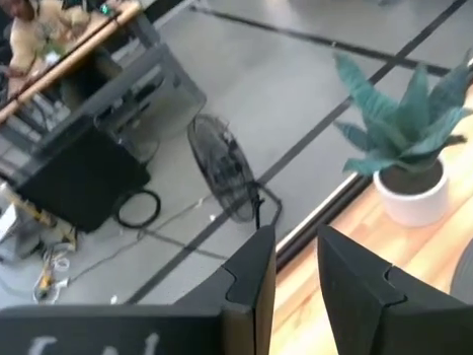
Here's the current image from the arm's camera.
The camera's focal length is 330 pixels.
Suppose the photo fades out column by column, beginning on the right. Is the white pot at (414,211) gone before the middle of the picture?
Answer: yes
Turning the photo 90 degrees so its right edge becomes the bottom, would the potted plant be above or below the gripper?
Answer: below
